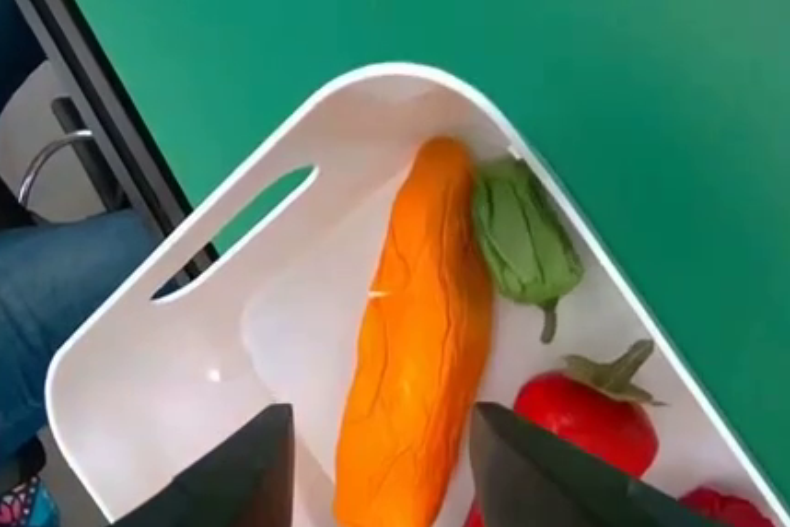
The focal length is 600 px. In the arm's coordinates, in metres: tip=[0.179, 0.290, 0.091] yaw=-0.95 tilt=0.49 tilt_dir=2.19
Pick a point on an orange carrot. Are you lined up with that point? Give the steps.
Orange carrot: pixel (415, 347)
Spot straight below the gripper: (496, 309)
Gap right in the picture: about -0.017 m
Gap up in the picture: about -0.008 m
Picture right, in the arm's axes = (cos(yaw), sin(yaw)) = (cos(-0.95), sin(-0.95)) = (0.582, -0.813)
Picture up, in the arm's axes = (-sin(yaw), cos(yaw)) = (0.813, 0.582)
Move = gap right * picture right + gap up * picture up = -0.017 * (0.582, -0.813) + (-0.008) * (0.813, 0.582) = (-0.016, 0.009) m
Goal = tip + move = (0.179, 0.290) + (-0.016, 0.009) = (0.163, 0.299) m
Length of the move = sqrt((-0.016)^2 + 0.009^2) = 0.018 m
Lined up (within 0.02 m)? 0.018 < 0.02, so yes
